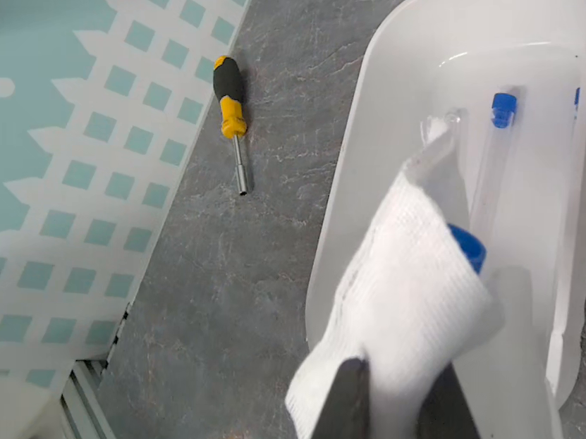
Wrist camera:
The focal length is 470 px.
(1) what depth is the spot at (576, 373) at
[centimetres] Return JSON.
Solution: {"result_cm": 23.9}
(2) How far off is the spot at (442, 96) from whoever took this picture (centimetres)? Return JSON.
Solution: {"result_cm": 34.4}
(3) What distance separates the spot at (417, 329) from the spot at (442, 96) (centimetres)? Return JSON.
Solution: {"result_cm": 30.1}
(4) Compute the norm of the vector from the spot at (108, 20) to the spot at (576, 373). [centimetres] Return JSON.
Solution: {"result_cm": 62.7}
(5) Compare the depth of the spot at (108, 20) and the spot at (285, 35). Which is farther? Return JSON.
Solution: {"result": "spot at (108, 20)"}
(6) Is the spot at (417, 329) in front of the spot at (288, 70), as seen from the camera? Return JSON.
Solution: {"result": true}
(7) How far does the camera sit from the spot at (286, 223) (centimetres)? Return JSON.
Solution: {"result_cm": 46.7}
